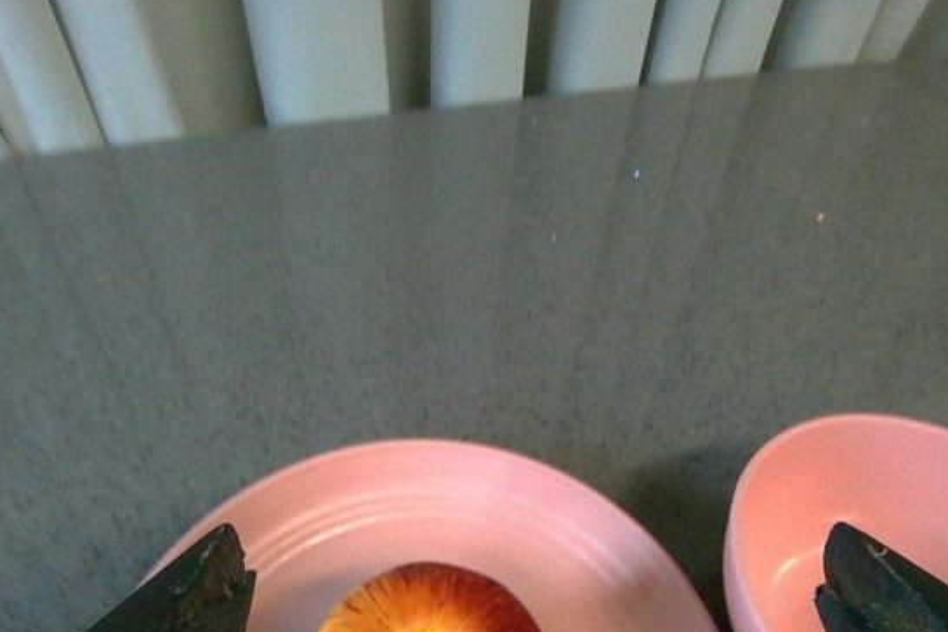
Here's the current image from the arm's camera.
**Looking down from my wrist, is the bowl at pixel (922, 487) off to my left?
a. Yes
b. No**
b. No

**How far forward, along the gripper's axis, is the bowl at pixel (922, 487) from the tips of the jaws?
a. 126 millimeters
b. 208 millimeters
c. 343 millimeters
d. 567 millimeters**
a. 126 millimeters

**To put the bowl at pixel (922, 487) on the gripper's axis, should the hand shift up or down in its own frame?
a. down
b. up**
a. down

